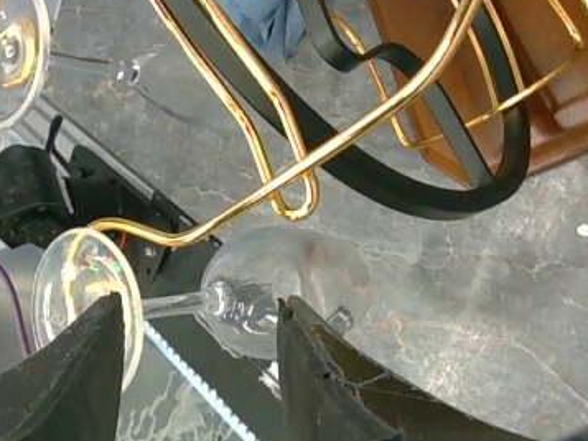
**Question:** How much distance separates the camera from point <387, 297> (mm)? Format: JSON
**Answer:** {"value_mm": 457}

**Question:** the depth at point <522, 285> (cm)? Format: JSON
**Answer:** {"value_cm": 40.0}

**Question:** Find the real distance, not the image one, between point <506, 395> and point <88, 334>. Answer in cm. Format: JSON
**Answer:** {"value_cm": 34.6}

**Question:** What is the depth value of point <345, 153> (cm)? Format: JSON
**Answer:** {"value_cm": 20.9}

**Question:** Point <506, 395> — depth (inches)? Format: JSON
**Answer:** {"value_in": 15.9}

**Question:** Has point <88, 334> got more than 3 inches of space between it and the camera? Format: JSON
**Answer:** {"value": true}

